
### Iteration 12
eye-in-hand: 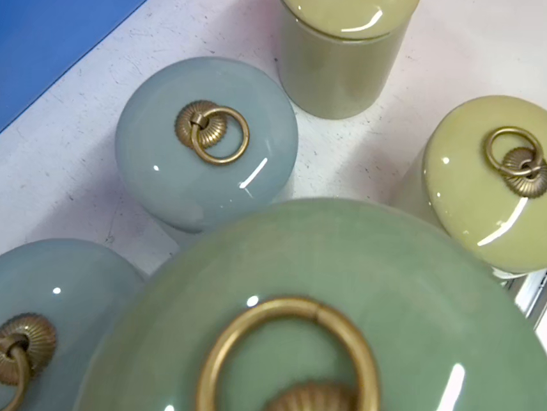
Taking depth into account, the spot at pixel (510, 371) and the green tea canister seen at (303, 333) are 31 mm apart.
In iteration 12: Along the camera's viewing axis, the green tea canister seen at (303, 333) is 63 mm out.

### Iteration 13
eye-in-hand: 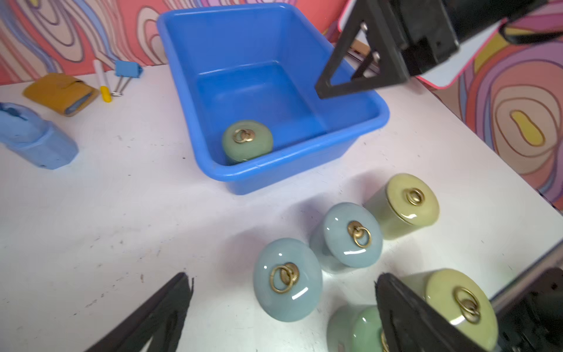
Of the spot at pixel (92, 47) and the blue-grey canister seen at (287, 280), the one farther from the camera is the spot at pixel (92, 47).
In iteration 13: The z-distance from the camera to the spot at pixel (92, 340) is 240 mm.
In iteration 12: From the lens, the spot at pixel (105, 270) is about 172 mm away.
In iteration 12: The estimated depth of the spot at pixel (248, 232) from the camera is 72 mm.
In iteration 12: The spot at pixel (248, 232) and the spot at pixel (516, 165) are 148 mm apart.
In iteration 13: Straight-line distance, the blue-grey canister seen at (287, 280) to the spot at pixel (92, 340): 254 mm.
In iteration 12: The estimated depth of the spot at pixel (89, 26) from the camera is 284 mm.
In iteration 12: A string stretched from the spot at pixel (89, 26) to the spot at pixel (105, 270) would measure 180 mm.
